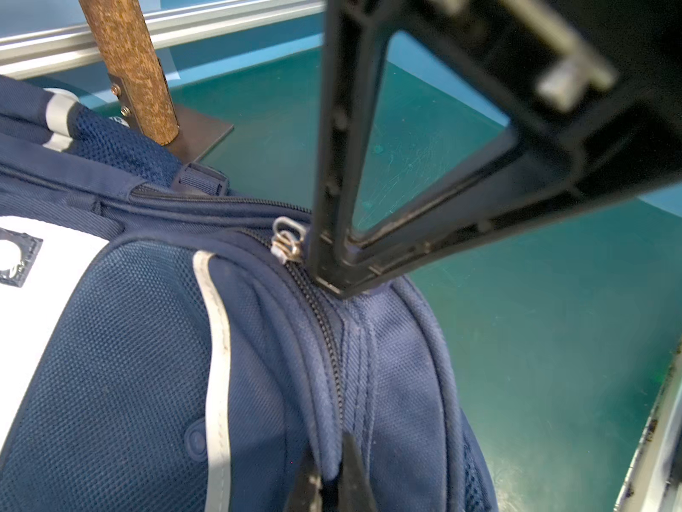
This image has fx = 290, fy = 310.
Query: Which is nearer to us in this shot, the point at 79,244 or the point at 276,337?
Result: The nearer one is the point at 276,337.
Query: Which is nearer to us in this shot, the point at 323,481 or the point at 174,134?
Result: The nearer one is the point at 323,481.
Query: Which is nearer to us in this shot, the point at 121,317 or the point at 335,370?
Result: The nearer one is the point at 335,370.
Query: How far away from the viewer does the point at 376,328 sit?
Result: Depth: 0.106 meters.
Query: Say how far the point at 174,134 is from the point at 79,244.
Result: Around 0.251 meters.
